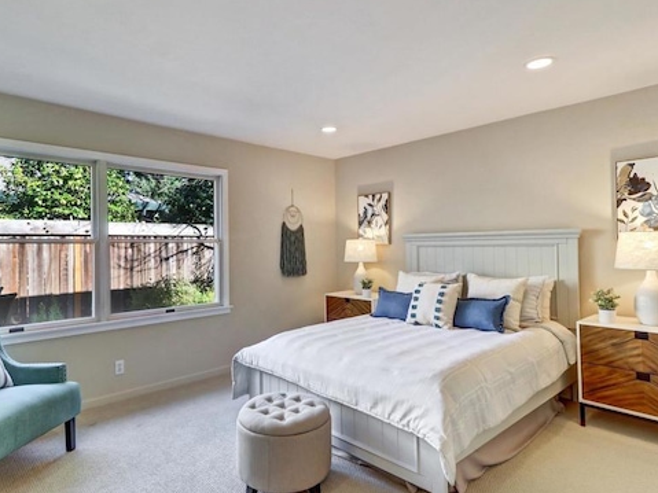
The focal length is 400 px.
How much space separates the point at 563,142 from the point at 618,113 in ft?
1.38

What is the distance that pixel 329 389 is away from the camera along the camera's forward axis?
2478 mm

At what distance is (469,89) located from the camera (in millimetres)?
3179

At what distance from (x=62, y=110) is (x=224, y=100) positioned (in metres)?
1.38

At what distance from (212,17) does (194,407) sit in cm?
295

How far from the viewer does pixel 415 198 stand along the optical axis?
15.5ft

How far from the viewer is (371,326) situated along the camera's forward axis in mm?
3454

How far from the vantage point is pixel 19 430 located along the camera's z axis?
2.22 metres

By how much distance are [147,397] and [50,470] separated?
1236 millimetres

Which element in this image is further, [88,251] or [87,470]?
[88,251]

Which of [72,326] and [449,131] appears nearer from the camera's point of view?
[72,326]

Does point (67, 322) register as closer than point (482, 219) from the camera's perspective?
Yes

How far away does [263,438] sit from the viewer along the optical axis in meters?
2.06

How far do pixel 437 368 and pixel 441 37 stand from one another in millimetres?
1891

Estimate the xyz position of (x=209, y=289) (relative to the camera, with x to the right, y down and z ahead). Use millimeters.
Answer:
(-1324, 473, 4377)

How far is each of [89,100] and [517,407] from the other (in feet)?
12.7

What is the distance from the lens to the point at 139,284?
12.6 feet

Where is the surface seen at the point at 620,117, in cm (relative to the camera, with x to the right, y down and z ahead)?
(233, -103, 334)

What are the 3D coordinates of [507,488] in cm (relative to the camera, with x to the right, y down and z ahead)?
(100, 136, 227)

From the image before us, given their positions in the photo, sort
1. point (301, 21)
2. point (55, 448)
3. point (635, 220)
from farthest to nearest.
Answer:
point (635, 220), point (55, 448), point (301, 21)

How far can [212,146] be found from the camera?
430cm

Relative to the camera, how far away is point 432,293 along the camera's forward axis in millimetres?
3549

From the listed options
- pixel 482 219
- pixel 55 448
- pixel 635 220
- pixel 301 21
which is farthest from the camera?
pixel 482 219
